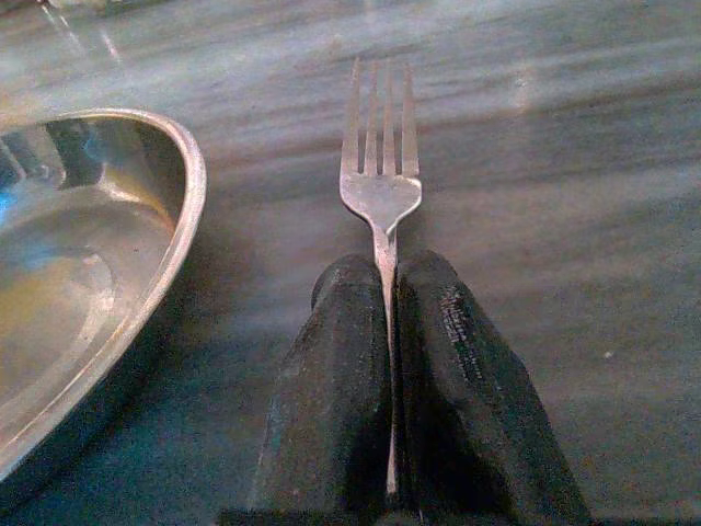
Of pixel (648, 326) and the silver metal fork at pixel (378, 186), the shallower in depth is pixel (648, 326).
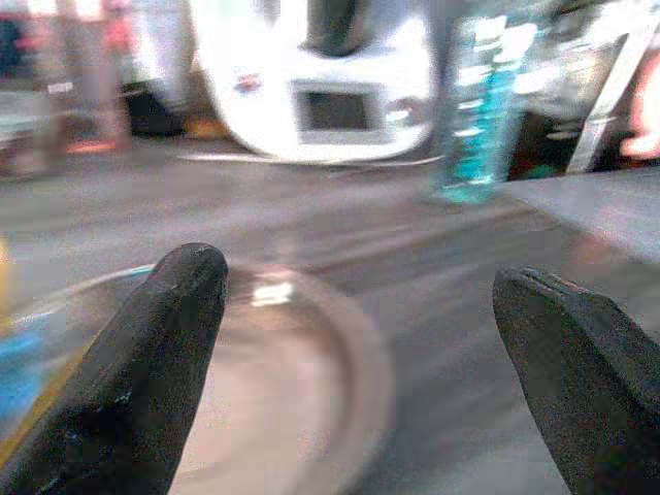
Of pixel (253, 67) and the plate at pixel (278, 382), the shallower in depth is the plate at pixel (278, 382).
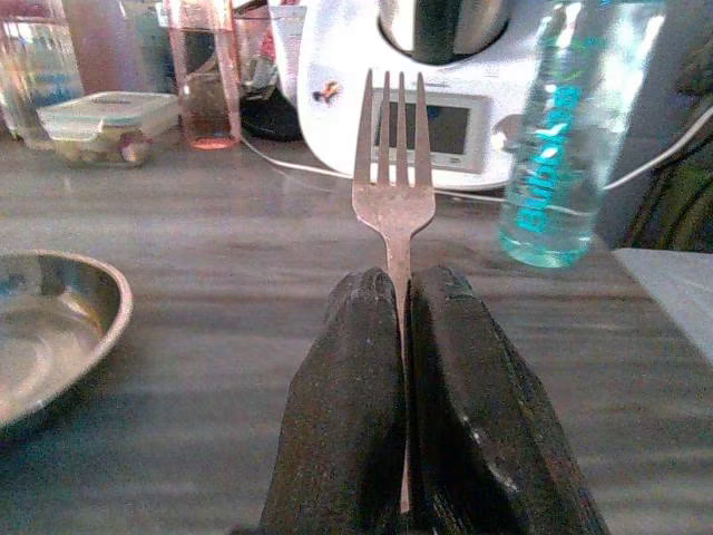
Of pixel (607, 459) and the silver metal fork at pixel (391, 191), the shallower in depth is the silver metal fork at pixel (391, 191).
